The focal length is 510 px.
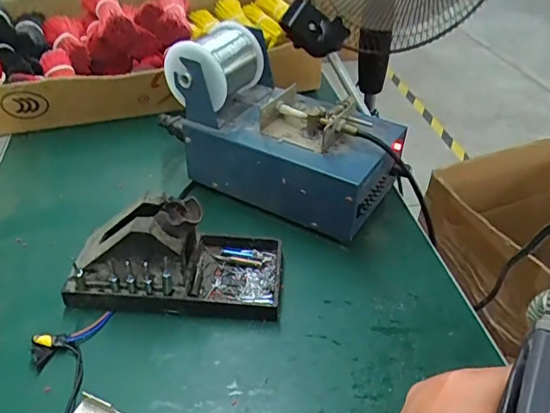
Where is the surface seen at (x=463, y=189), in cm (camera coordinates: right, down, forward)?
(36.3, -3.3, 97.5)

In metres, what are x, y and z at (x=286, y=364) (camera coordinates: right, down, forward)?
(0.008, 0.111, 0.355)

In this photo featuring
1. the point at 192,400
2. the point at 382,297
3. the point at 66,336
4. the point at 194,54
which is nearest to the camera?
the point at 192,400

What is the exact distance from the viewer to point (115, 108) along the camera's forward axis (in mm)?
644

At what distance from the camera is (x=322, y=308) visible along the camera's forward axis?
15.59 inches

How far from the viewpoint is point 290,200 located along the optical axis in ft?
1.523

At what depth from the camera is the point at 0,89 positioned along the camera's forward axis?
0.567 meters

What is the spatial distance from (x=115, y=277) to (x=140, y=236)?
0.045 meters

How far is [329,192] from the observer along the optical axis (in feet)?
1.413

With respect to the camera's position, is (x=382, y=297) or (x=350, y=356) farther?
(x=382, y=297)

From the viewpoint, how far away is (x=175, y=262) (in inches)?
14.66

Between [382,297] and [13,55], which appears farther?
[13,55]

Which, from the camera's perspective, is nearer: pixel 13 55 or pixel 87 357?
pixel 87 357

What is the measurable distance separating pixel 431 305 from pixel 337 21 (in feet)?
0.921

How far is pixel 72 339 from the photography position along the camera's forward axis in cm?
36.3

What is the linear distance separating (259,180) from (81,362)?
0.709 ft

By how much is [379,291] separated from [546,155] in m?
0.738

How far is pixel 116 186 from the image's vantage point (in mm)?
534

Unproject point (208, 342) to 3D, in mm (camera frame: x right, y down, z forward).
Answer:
(-48, 99, 368)

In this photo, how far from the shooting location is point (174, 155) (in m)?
0.557

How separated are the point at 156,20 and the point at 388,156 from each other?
40.3cm

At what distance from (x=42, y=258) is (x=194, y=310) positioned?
156mm

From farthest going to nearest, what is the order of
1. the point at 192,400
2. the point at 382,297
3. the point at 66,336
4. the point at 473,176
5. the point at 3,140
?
the point at 473,176, the point at 3,140, the point at 382,297, the point at 66,336, the point at 192,400
